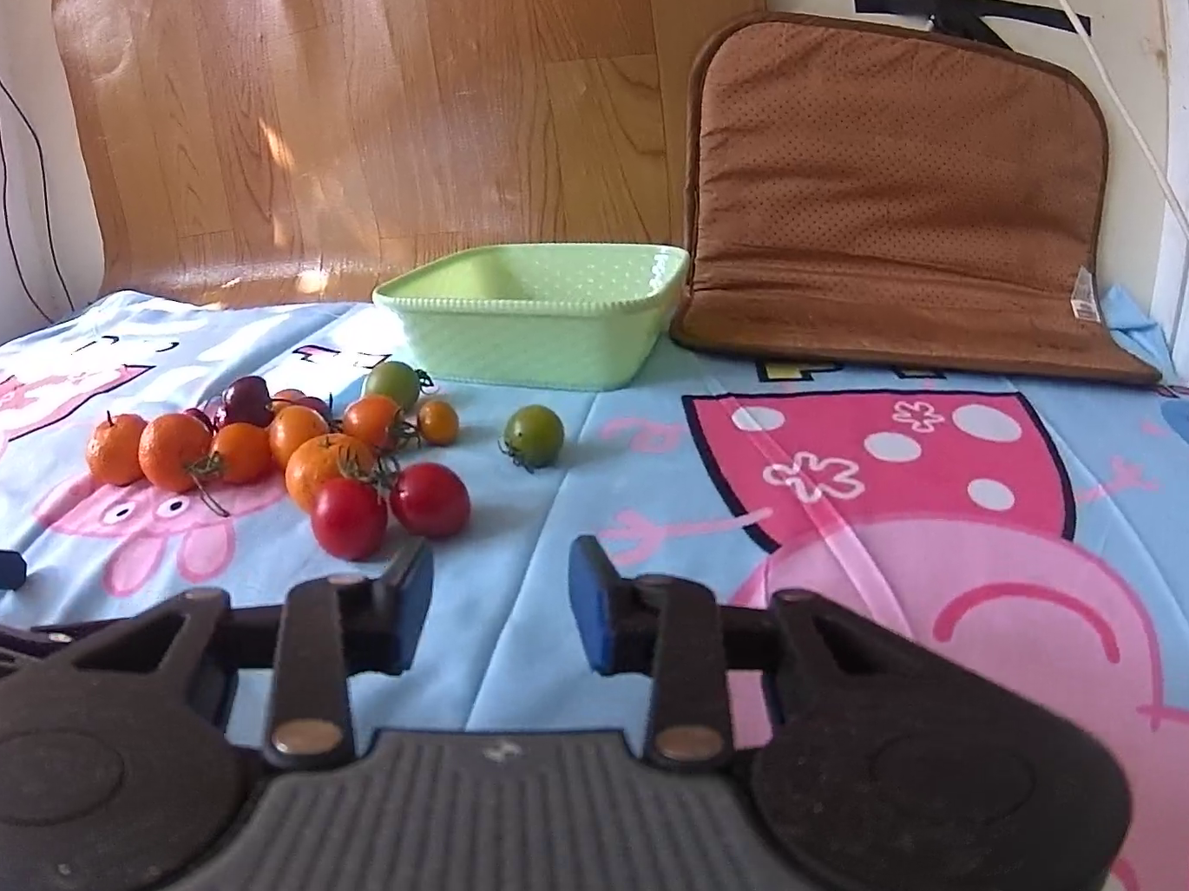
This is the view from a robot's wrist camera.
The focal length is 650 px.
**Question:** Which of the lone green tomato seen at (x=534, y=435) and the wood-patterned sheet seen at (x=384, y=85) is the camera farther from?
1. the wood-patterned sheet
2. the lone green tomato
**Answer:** 1

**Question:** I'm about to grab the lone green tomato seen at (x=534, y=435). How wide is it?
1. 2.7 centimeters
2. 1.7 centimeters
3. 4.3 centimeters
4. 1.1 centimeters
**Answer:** 1

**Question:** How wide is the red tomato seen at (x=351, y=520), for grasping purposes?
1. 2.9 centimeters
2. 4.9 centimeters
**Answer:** 1

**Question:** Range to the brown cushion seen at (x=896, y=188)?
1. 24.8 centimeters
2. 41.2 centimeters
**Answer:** 2

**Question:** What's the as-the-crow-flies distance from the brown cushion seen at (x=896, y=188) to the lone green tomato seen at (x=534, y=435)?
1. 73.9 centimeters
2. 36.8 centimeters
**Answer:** 2

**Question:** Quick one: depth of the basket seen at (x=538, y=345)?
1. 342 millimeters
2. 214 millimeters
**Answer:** 1

